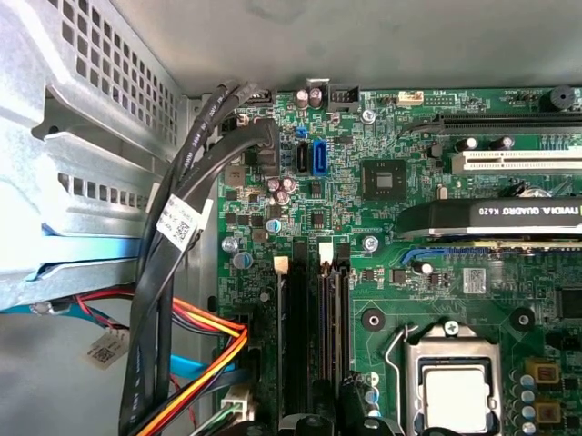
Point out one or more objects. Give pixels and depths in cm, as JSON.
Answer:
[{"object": "graphics card", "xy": [492, 219], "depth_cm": 11.4}]

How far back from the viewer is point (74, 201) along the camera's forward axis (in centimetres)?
10.6

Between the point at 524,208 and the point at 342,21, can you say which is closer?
the point at 524,208

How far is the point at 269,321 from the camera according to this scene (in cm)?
17.8

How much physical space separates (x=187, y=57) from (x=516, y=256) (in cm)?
18.9

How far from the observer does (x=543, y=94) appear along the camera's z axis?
186mm

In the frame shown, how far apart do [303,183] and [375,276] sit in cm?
5.9

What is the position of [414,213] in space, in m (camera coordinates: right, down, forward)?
(0.046, -0.004, 0.132)

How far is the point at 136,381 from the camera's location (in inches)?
5.06

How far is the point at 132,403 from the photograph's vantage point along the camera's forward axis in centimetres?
12.9

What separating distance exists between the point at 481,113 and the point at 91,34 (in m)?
0.170

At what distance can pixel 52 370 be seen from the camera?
0.196 meters

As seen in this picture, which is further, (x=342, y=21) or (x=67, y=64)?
(x=342, y=21)

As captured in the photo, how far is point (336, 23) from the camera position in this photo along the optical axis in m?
0.139

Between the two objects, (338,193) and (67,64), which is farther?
(338,193)

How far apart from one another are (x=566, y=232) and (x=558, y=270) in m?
0.090

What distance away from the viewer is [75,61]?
108 mm

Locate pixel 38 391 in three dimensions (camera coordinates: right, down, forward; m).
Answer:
(-0.137, 0.092, 0.195)
